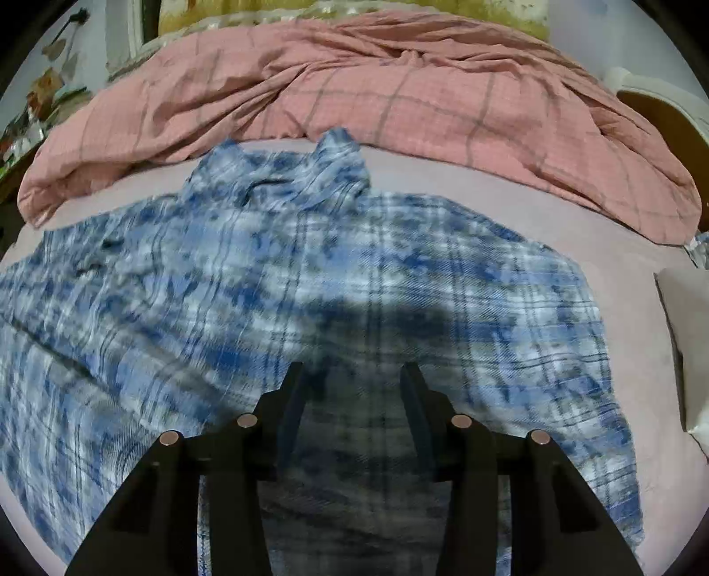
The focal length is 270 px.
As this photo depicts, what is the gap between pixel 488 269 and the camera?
0.180 meters

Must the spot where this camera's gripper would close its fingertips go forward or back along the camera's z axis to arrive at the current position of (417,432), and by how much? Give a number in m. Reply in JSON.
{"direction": "back", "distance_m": 0.048}

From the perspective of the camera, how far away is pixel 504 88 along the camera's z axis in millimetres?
238

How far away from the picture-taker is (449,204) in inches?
8.43

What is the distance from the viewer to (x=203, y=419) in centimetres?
11.1

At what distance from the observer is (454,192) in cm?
25.0

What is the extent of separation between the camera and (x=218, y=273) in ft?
0.580

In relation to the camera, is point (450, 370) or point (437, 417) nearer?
point (437, 417)

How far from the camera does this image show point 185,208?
222 millimetres

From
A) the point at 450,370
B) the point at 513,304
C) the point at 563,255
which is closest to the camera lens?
the point at 450,370

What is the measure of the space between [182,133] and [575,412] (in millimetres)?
533

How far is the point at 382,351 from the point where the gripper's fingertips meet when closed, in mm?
24

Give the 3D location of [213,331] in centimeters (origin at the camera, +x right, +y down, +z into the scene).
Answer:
(-8.6, 2.0, 15.0)

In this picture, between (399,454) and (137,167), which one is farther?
(137,167)

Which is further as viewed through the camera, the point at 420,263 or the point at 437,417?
the point at 420,263

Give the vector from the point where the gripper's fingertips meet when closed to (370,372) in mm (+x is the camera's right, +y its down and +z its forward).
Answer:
(7, 2, 10)

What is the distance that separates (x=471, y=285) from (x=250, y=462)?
0.165 m

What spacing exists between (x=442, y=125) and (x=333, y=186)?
18.0 cm

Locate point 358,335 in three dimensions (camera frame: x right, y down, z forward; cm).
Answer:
(0.2, 2.1, 15.4)

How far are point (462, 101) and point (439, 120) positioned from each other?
0.144 feet

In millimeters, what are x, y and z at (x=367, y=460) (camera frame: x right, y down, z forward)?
(6, 71, 105)

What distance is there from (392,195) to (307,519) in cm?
22.6

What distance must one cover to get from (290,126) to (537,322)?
388 millimetres

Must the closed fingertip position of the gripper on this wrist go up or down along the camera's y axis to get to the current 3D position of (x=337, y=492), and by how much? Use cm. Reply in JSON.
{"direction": "down", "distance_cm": 4.1}

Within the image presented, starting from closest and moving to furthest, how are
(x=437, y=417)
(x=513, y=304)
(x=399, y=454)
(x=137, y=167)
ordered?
(x=437, y=417) < (x=399, y=454) < (x=513, y=304) < (x=137, y=167)

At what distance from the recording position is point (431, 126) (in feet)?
0.903

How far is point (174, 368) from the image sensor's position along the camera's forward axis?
12.8cm
